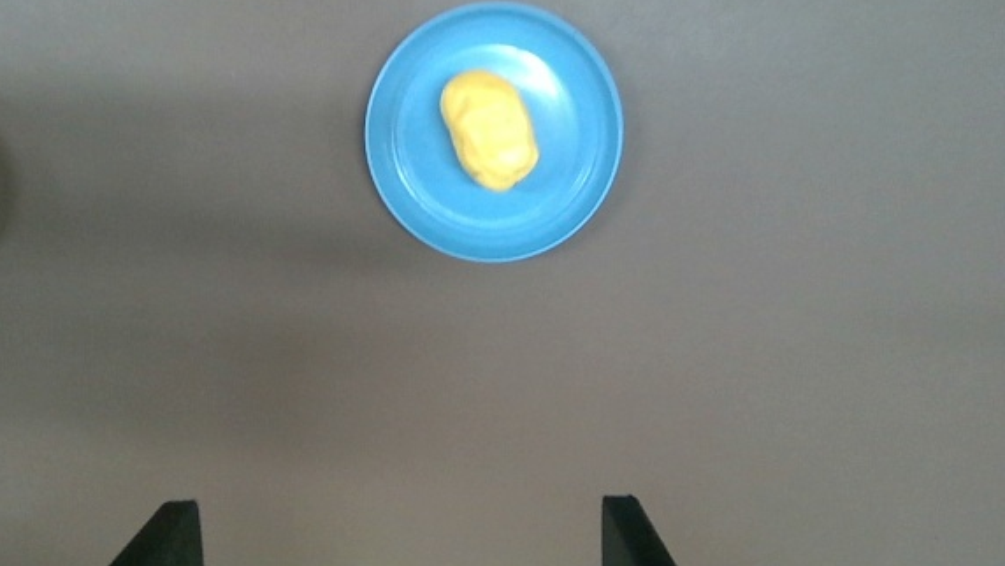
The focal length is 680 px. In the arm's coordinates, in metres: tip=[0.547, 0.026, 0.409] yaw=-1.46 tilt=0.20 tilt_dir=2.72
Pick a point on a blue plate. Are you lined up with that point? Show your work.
Blue plate: at (471, 222)
Where the gripper would land: (480, 194)
Error right in the picture ≈ -0.007 m
Error up in the picture ≈ -0.023 m
Picture right, in the arm's axes = (cos(yaw), sin(yaw)) = (cos(-1.46), sin(-1.46)) = (0.111, -0.994)
Picture up, in the arm's axes = (-sin(yaw), cos(yaw)) = (0.994, 0.111)
Move = error right × picture right + error up × picture up = -0.007 × (0.111, -0.994) + (-0.023) × (0.994, 0.111) = (-0.024, 0.004) m
Goal = tip + move = (0.547, 0.026) + (-0.024, 0.004) = (0.523, 0.030) m
Distance to move = √((-0.024)² + 0.004²) = 0.024 m
Lined up (within 0.02 m)? 0.024 ≥ 0.02, so no
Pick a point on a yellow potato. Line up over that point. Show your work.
Yellow potato: at (484, 109)
Where the gripper would land: (480, 194)
Error right in the picture ≈ 0.005 m
Error up in the picture ≈ 0.069 m
Picture right, in the arm's axes = (cos(yaw), sin(yaw)) = (cos(-1.46), sin(-1.46)) = (0.111, -0.994)
Picture up, in the arm's axes = (-sin(yaw), cos(yaw)) = (0.994, 0.111)
Move = error right × picture right + error up × picture up = 0.005 × (0.111, -0.994) + 0.069 × (0.994, 0.111) = (0.069, 0.003) m
Goal = tip + move = (0.547, 0.026) + (0.069, 0.003) = (0.616, 0.029) m
Distance to move = √(0.069² + 0.003²) = 0.069 m
Lined up to begin with (within 0.02 m)? 0.069 ≥ 0.02, so no
